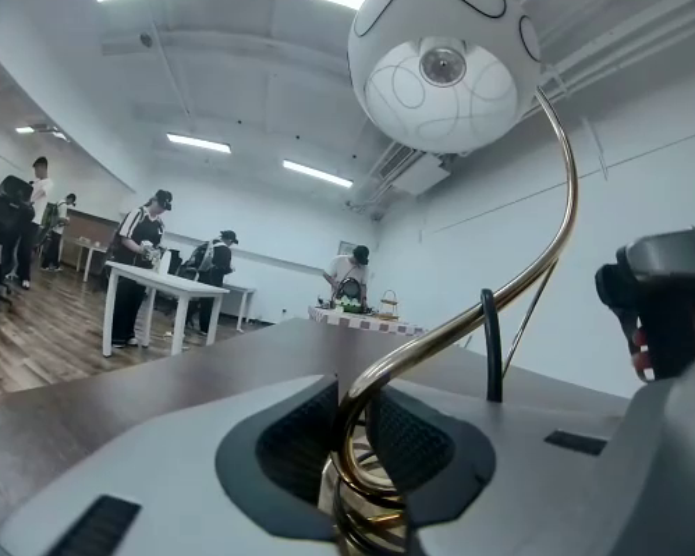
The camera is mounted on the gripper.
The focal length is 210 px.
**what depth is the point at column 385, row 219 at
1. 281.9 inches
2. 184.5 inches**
2.

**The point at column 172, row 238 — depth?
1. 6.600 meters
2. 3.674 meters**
2.

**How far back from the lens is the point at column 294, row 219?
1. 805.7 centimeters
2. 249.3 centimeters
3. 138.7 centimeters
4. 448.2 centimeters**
4.

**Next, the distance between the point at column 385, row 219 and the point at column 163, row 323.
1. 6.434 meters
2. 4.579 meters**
2.

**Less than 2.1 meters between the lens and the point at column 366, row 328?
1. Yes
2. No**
1.

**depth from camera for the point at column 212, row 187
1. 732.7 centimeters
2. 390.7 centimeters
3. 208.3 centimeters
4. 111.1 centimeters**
2.

